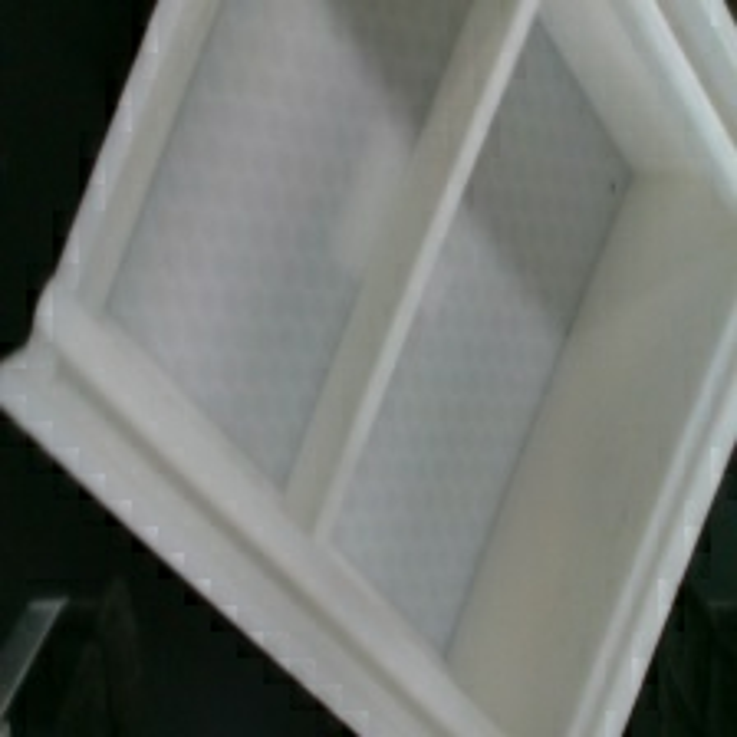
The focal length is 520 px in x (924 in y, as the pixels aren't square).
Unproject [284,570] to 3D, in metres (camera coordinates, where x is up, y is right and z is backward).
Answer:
(-0.024, -0.018, -0.107)

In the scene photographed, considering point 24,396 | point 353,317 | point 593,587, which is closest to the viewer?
point 24,396

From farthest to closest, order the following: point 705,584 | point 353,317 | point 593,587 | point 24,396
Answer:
point 705,584
point 353,317
point 593,587
point 24,396

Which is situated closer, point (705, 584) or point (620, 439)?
point (620, 439)

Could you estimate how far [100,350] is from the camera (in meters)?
0.095

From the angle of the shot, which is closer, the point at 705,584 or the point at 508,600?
the point at 508,600

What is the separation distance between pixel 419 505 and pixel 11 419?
11.9cm

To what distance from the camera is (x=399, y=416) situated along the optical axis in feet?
0.547

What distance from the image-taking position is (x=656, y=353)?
14.3 cm

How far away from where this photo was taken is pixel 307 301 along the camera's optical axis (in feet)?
0.514

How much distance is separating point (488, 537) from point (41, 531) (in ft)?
0.451

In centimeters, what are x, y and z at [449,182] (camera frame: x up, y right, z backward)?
(2.4, 1.8, -12.2)

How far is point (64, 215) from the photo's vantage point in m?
0.140

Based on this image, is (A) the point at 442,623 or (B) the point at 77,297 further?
(A) the point at 442,623

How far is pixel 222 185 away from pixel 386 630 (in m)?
0.083

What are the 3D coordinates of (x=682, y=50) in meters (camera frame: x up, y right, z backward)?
(0.043, 0.075, -0.127)

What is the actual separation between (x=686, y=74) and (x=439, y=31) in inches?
2.60

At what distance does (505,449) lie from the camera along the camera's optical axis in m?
0.177

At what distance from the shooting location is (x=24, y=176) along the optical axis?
13.7 centimetres

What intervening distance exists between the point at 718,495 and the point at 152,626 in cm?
20.5

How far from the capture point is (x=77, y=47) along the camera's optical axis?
0.449ft

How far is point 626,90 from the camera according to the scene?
0.163 m
